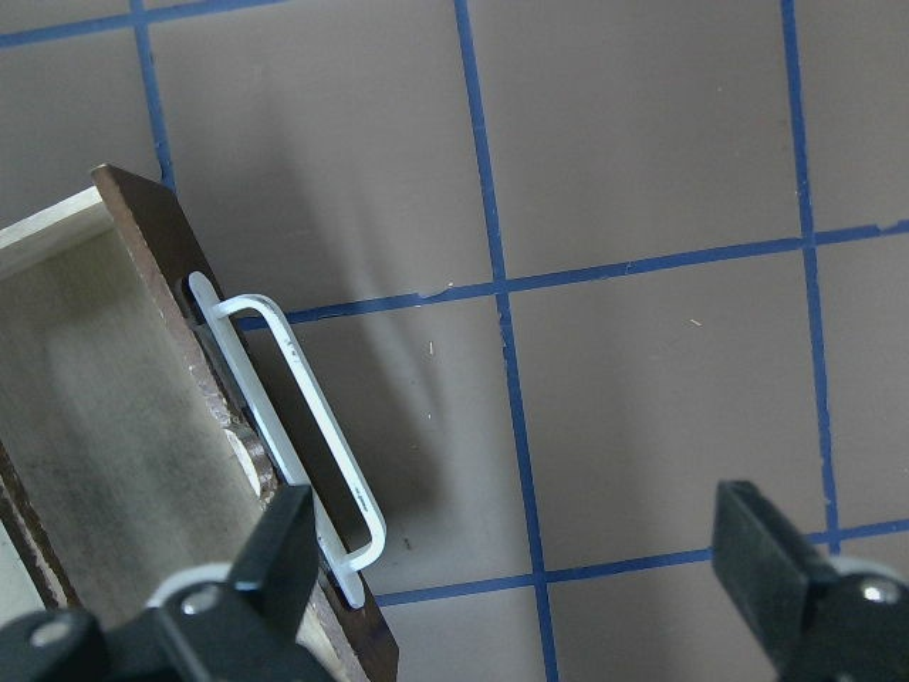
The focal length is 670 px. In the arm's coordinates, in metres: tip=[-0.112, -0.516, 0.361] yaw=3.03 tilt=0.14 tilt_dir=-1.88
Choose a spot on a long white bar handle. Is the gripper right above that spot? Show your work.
Long white bar handle: pixel (345, 564)
Where the gripper would land: (480, 356)
Offset right in the image ≈ -0.079 m
Offset up in the image ≈ -0.098 m
Image right, in the arm's axes = (cos(yaw), sin(yaw)) = (cos(3.03), sin(3.03)) = (-0.994, 0.111)
Image up, in the arm's axes = (-sin(yaw), cos(yaw)) = (-0.111, -0.994)
Move = offset right · image right + offset up · image up = -0.079 · (-0.994, 0.111) + (-0.098) · (-0.111, -0.994) = (0.089, 0.089) m
New position = tip + move = (-0.112, -0.516) + (0.089, 0.089) = (-0.023, -0.427) m
Distance to move = √(0.089² + 0.089²) = 0.126 m
Lined up (within 0.02 m)? 0.126 ≥ 0.02, so no
